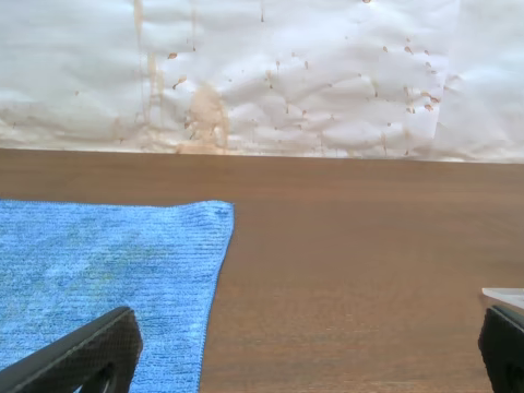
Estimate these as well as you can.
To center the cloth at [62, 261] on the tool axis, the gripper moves 26 centimetres to the left and 15 centimetres down.
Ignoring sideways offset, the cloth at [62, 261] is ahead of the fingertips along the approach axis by 21 centimetres.
